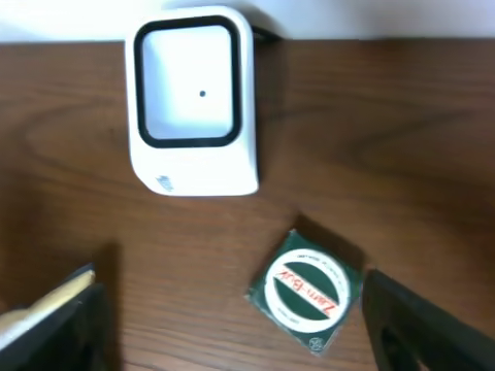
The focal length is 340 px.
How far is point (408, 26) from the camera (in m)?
0.270
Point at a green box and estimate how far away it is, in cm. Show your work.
Position in the image: (303, 293)
Opposite edges: (269, 264), (343, 318)
Apparent size = √((343 − 269)² + (318 − 264)²) = 92 px
Physical size ≈ 6.0 cm
Depth = focal length × physical size / apparent size = 340 × 6.0 / 92 = 22.2 cm
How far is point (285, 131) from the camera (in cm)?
28.6
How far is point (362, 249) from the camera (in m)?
0.257
